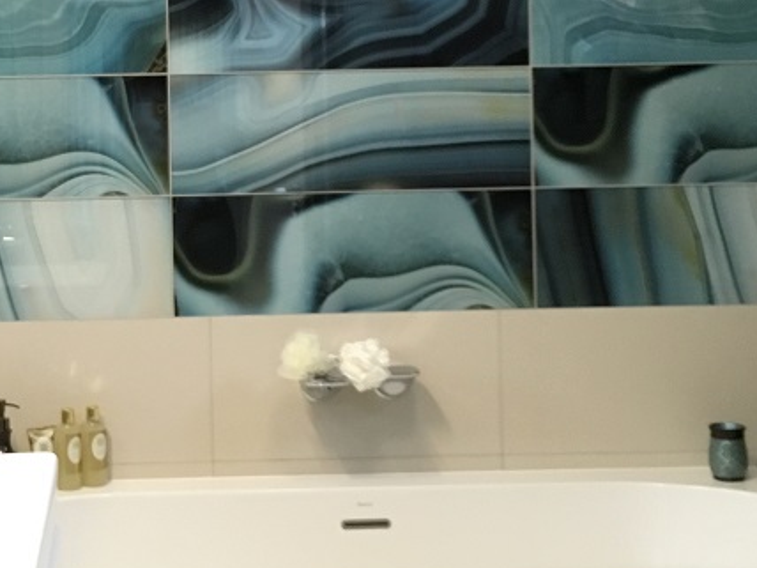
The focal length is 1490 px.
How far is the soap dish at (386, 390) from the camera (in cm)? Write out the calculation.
Edges: (299, 385), (415, 380)
True span ≈ 23.6 cm
Apparent span = √((415 - 299)² + (385 - 380)²) = 116 px
Depth = focal length × true span / apparent span = 1490 × 23.6 / 116 = 303.1 cm
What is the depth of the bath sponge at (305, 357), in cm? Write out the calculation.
Edges: (279, 357), (333, 357)
True span ≈ 10.9 cm
Apparent span = 333 - 279 = 54 px
Depth = focal length × true span / apparent span = 1490 × 10.9 / 54 = 300.8 cm
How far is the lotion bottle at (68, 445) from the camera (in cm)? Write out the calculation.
Edges: (67, 408), (69, 491)
True span ≈ 16.5 cm
Apparent span = √((69 - 67)² + (491 - 408)²) = 83 px
Depth = focal length × true span / apparent span = 1490 × 16.5 / 83 = 296.2 cm
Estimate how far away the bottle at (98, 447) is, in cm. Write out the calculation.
Edges: (96, 407), (96, 487)
True span ≈ 16.2 cm
Apparent span = 487 - 407 = 80 px
Depth = focal length × true span / apparent span = 1490 × 16.2 / 80 = 301.7 cm
